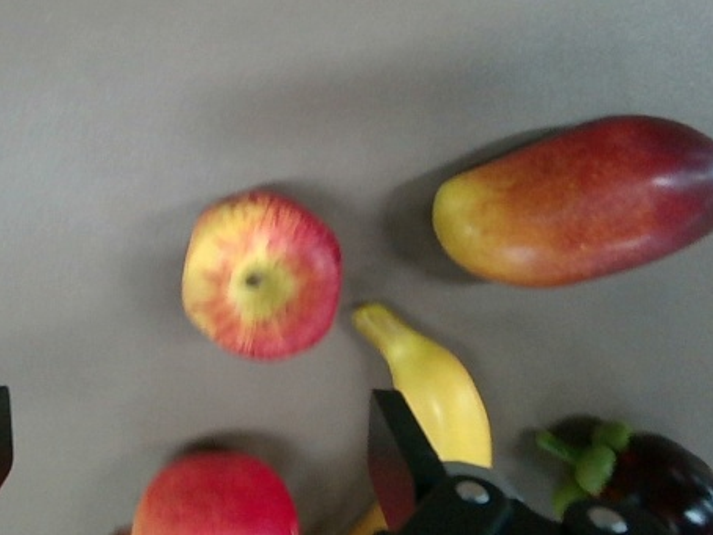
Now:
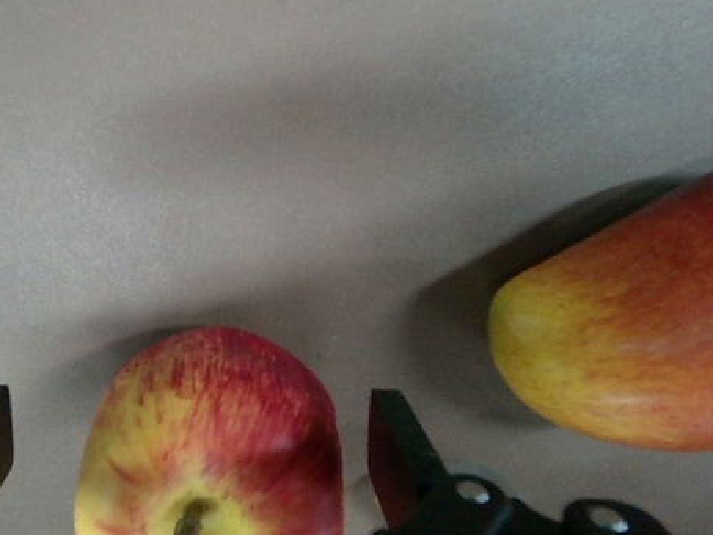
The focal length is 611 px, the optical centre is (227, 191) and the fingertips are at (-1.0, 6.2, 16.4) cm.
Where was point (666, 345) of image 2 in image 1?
[529, 215]
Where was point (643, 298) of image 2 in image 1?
[520, 189]
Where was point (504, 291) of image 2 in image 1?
[444, 185]
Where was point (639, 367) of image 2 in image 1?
[513, 228]
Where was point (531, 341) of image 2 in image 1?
[454, 212]
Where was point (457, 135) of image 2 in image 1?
[424, 102]
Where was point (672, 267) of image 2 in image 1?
[541, 172]
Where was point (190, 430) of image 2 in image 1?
[261, 224]
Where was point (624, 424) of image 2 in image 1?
[502, 263]
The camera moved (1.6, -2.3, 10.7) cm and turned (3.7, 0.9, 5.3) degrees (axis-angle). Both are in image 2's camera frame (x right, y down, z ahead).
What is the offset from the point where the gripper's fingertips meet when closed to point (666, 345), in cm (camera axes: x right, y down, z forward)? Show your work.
Match in image 1: (529, 215)
Lens distortion: small
Without the rotation = (529, 215) rotated by (-3.7, -0.9, -5.3) degrees = (521, 227)
Disparity in x = 521 - 666 = -145 px
Pixels from centre = 521 - 227 = 294 px
Depth = (focal length * move right - pixels from centre * move ahead) / disparity = (611 * 1.6 - 294 * 10.7) / (-145) = (977.6 - 3145.8) / (-145) = -2168.2 / (-145) = 15.0 cm
Right of the camera = (x - centre x) * depth / focal length = (666 - 227) * 15.0 / 611 = 10.8 cm
Down from the camera = (y - centre y) * depth / focal length = (345 - 191) * 15.0 / 611 = 3.8 cm
From the fingertips = (right, down, depth) - fingertips = (10.8, 3.8, 15.0) - (-1.0, 6.2, 16.4) = (11.8, -2.4, -1.4) cm
If I closed now, would that point be between the fingertips? no
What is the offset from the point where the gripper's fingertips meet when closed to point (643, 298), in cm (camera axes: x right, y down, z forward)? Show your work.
Match in image 1: (520, 189)
Lens distortion: small
Without the rotation = (520, 189) rotated by (-3.7, -0.9, -5.3) degrees = (509, 202)
Disparity in x = 509 - 643 = -134 px
Pixels from centre = 509 - 227 = 282 px
Depth = (focal length * move right - pixels from centre * move ahead) / disparity = (611 * 1.6 - 282 * 10.7) / (-134) = (977.6 - 3017.4) / (-134) = -2039.8 / (-134) = 15.2 cm
Right of the camera ~ 10.5 cm
Down from the camera ~ 2.7 cm
From the fingertips = (right, down, depth) - fingertips = (10.5, 2.7, 15.2) - (-1.0, 6.2, 16.4) = (11.5, -3.5, -1.2) cm
If I closed now, would that point be between the fingertips? no
